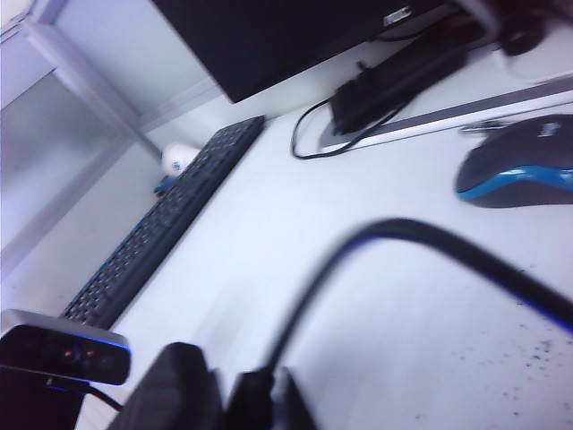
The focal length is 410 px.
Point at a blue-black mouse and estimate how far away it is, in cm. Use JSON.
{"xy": [522, 166], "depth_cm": 23.4}
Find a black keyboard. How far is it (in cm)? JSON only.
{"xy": [100, 302], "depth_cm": 51.3}
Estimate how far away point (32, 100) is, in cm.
80.1
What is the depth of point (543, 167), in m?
0.226
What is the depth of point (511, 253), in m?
0.237
